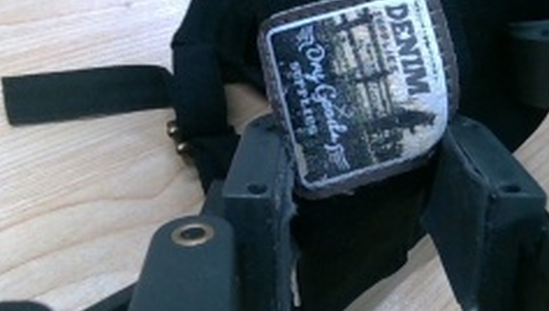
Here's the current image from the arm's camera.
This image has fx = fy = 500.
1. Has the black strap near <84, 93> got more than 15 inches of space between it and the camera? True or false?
false
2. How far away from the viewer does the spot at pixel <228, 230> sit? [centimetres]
about 7.1 centimetres
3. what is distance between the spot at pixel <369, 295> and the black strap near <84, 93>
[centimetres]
about 12.5 centimetres
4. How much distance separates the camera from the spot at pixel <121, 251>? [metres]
about 0.157 metres
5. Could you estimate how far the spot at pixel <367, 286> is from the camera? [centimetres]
about 11.9 centimetres
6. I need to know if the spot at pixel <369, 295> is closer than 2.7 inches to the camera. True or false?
false
